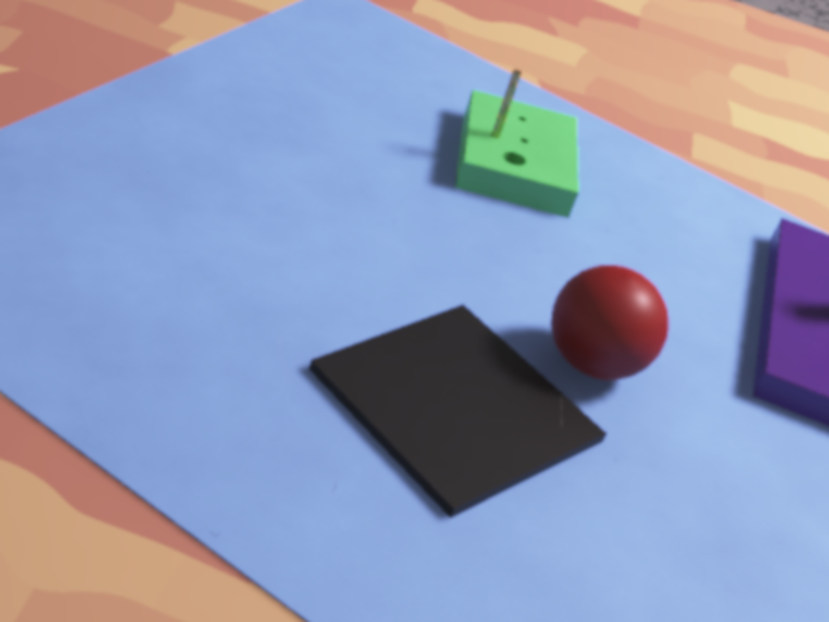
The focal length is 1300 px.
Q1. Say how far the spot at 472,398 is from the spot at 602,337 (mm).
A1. Approximately 52 mm

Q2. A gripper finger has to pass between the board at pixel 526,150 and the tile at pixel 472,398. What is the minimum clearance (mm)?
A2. Approximately 89 mm

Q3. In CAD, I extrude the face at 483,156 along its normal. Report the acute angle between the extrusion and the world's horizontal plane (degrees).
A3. Approximately 89°

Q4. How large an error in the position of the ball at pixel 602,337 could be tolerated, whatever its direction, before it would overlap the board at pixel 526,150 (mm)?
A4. Approximately 78 mm

